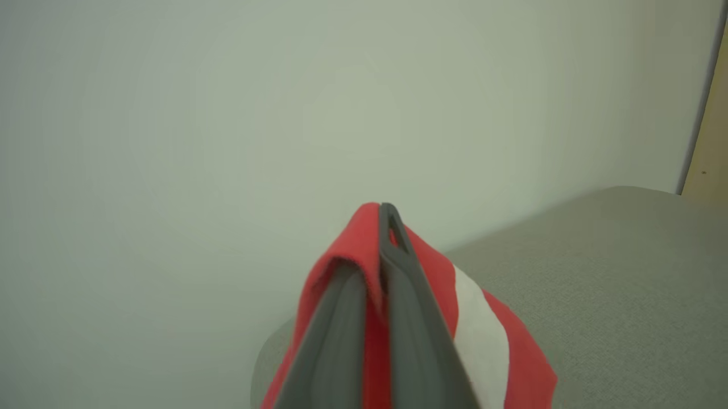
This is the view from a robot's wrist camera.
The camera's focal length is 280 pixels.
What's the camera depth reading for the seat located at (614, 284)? The camera is 377mm from the seat located at (614, 284).
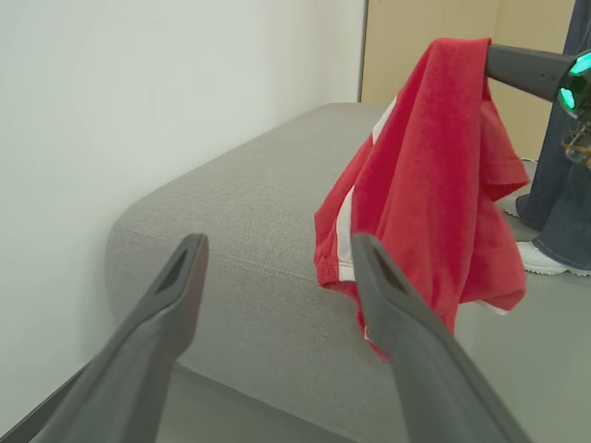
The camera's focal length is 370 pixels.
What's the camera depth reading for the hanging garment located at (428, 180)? The camera is 234mm from the hanging garment located at (428, 180).
